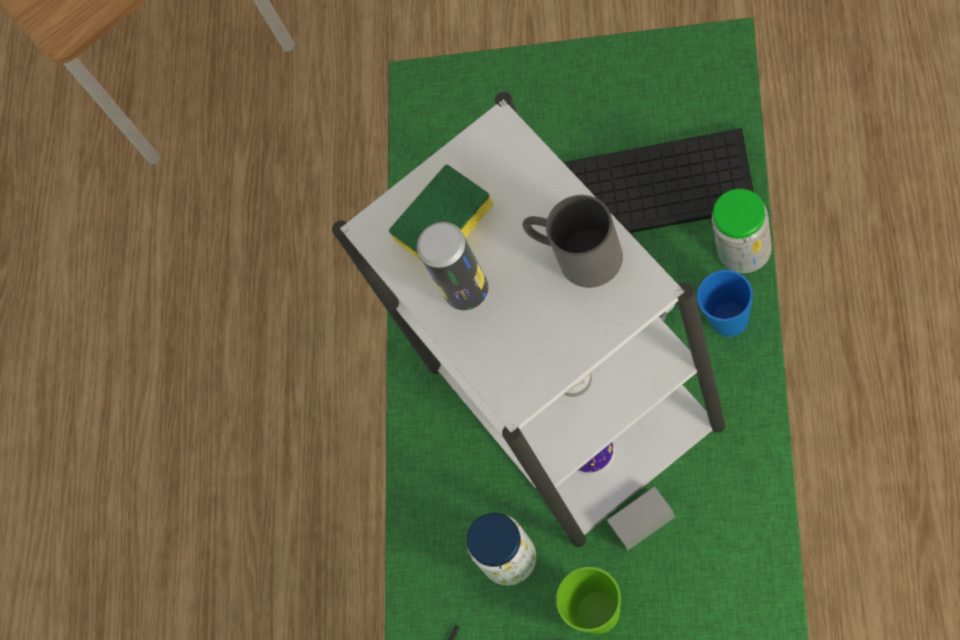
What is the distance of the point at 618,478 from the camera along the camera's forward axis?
228.0cm

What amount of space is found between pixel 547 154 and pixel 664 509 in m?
0.55

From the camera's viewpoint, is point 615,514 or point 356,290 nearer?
point 615,514

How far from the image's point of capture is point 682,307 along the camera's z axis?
1865mm

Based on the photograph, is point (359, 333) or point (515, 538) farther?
point (359, 333)

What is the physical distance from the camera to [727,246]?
89.93 inches

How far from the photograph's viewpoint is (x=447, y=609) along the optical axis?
2.27 meters

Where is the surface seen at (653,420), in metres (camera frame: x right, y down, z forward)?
(0.240, 0.139, 2.300)

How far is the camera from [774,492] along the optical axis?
2238mm

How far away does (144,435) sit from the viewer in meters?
3.34

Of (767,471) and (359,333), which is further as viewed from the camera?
(359,333)

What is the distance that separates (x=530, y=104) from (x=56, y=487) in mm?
1394

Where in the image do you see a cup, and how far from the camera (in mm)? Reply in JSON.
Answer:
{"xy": [726, 301], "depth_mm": 2343}

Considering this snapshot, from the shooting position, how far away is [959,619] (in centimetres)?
288.1

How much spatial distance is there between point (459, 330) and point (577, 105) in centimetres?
73.6

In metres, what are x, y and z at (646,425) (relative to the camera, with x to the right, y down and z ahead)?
(0.230, 0.146, 2.300)

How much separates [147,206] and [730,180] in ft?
5.11

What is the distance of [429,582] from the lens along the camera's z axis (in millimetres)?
2292
